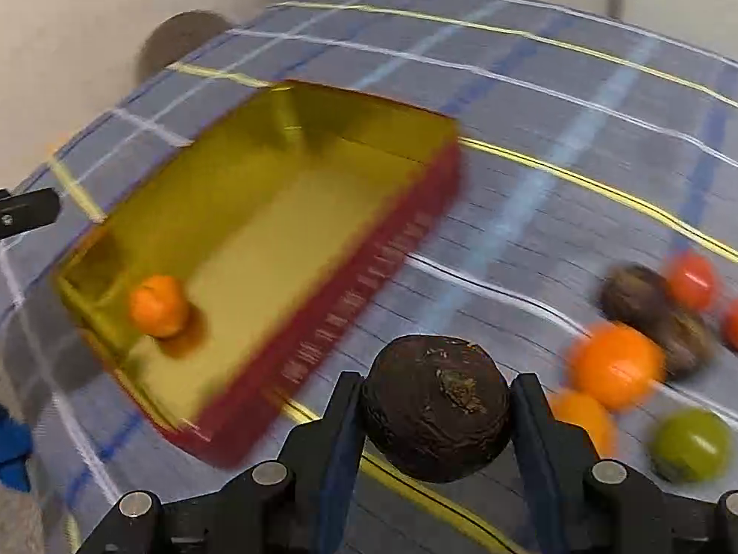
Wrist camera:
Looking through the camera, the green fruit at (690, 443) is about 15.3 centimetres away.
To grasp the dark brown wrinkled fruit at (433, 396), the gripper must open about 3.5 centimetres.
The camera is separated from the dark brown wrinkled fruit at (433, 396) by 10.3 centimetres.
